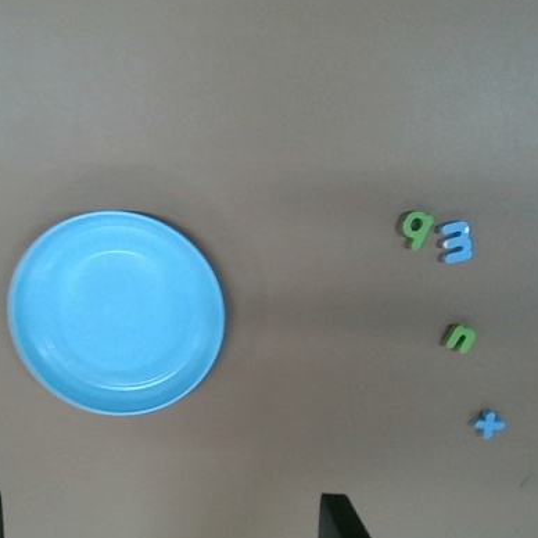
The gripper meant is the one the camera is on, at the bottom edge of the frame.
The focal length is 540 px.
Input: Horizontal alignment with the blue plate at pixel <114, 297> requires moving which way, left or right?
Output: I'd say left.
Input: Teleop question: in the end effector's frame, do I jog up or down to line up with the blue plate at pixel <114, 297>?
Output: Move up.
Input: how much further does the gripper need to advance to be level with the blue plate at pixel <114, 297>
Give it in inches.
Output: 14.0 inches from the fingertips.
